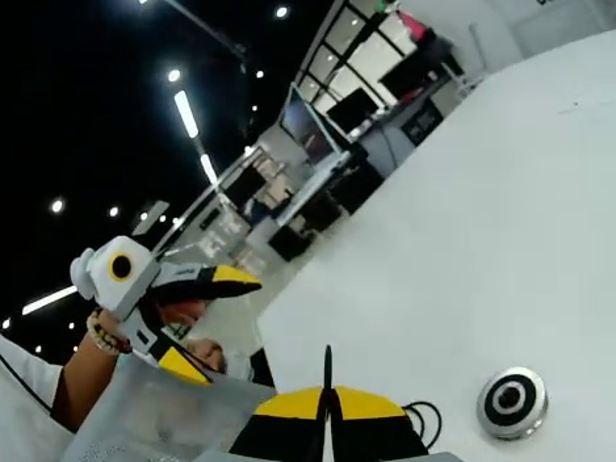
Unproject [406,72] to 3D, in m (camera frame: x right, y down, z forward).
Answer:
(1.055, -1.794, 2.596)

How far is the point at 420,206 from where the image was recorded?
41.4 centimetres

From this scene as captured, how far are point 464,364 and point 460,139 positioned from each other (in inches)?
20.05

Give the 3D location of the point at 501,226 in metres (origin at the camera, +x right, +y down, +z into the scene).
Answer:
(0.196, -0.008, 0.234)

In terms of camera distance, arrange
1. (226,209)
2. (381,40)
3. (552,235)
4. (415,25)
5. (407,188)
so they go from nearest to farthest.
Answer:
(552,235)
(407,188)
(415,25)
(381,40)
(226,209)

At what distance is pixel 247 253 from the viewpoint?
180.98 inches

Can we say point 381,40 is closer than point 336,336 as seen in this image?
No

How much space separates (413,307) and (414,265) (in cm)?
6.9

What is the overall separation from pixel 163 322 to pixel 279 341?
20.5 cm

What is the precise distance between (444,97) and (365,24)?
1.764 m

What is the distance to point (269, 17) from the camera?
8.263 feet

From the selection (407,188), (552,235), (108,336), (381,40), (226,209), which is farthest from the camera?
(226,209)

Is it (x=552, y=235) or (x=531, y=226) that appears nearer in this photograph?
(x=552, y=235)

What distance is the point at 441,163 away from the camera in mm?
488

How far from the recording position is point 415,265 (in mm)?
306

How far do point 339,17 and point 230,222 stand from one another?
3759mm

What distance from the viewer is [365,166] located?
802 millimetres

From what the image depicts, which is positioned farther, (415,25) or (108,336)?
(415,25)

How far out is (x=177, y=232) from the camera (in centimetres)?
481.2

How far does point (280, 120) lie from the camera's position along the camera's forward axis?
4867mm

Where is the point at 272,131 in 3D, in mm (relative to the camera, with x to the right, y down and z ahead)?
(-663, -1809, 4812)

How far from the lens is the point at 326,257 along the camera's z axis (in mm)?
563

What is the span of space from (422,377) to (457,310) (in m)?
0.066
